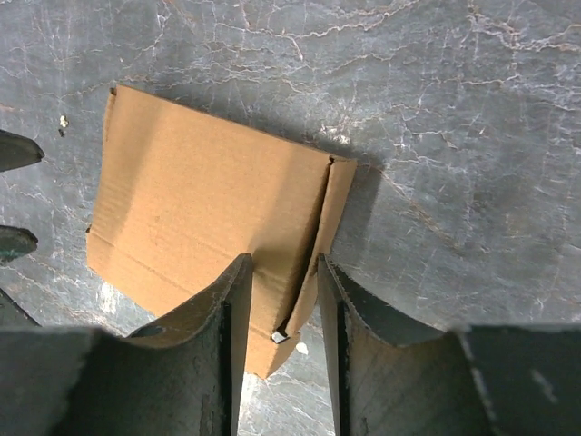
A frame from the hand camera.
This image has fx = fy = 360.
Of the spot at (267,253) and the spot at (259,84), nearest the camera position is the spot at (267,253).
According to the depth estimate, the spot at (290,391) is twenty centimetres from the camera.
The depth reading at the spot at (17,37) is twenty-six centimetres.
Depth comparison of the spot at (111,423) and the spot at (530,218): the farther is the spot at (530,218).
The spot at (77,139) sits twenty-five centimetres from the camera.
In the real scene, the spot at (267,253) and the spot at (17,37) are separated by twenty-six centimetres, point to point.
